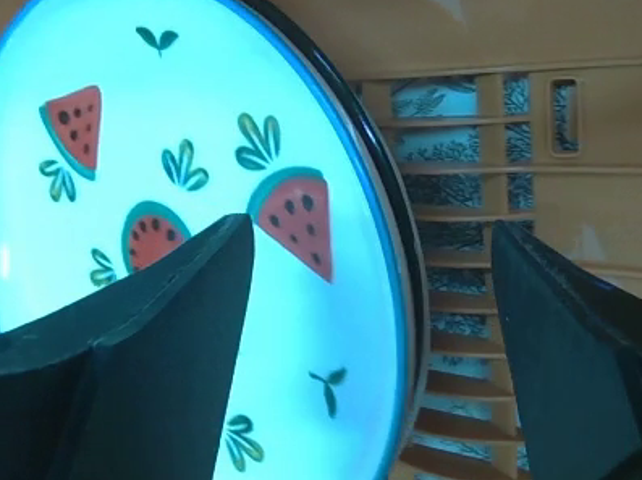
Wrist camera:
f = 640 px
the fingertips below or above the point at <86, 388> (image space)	above
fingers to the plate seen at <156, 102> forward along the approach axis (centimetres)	6.2
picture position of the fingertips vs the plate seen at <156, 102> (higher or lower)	lower
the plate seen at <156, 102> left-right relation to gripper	left
